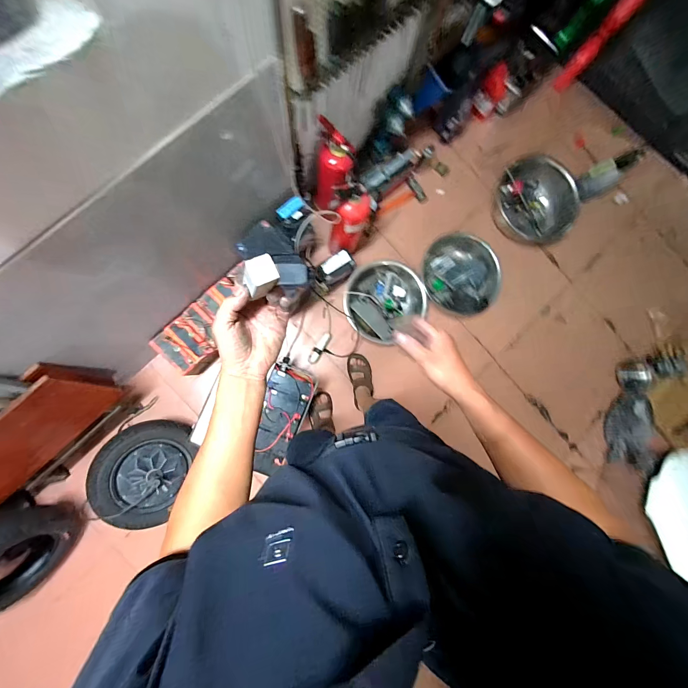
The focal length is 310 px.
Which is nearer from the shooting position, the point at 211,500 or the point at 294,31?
the point at 211,500

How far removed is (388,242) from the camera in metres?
1.510

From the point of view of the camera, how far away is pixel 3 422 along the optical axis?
2.720 feet

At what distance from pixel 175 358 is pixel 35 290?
551 millimetres

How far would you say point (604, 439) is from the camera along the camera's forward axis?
1512 mm

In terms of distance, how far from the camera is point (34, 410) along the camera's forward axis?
2.853 ft

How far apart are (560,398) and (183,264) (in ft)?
6.314

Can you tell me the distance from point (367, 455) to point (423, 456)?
0.064 metres

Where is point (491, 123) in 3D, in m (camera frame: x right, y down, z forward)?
(0.750, -1.127, 1.595)

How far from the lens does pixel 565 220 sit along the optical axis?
149.2cm

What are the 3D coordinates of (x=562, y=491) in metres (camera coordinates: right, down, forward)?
(0.258, 0.174, 0.363)

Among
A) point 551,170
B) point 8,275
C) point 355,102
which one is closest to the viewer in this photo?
point 8,275

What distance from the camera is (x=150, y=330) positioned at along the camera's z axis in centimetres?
118.6

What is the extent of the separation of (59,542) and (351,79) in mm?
1834

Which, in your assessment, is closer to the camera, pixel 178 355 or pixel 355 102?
pixel 355 102

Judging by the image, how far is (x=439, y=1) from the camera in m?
0.989

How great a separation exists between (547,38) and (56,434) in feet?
8.251

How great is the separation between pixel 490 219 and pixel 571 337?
28.07 inches

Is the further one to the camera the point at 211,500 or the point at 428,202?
the point at 428,202

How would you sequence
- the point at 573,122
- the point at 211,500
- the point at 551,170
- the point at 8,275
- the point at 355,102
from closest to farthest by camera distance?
the point at 211,500, the point at 8,275, the point at 355,102, the point at 551,170, the point at 573,122

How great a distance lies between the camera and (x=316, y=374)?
1.360m

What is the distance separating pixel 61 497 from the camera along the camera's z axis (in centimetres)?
116.2

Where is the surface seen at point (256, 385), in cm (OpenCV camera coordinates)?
(-11.5, 5.5, 39.6)
